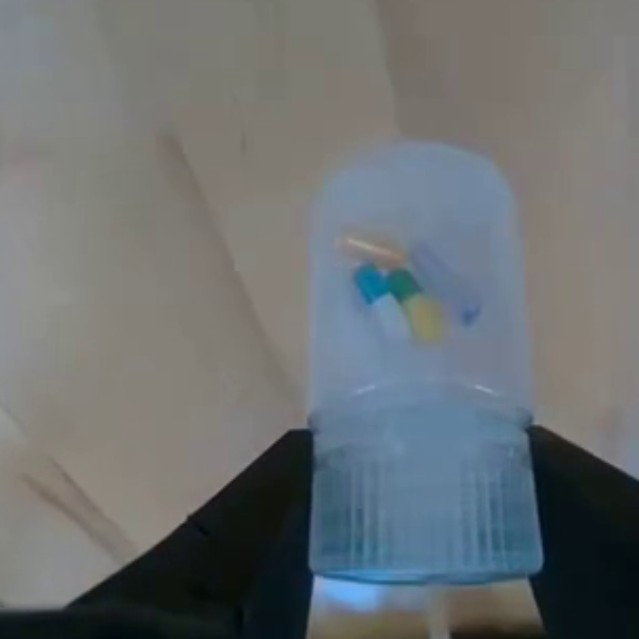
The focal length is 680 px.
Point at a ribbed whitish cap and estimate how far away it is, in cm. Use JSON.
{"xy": [425, 516], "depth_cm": 8.7}
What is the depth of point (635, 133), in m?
0.139
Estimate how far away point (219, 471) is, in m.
0.241
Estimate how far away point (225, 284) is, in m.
0.176
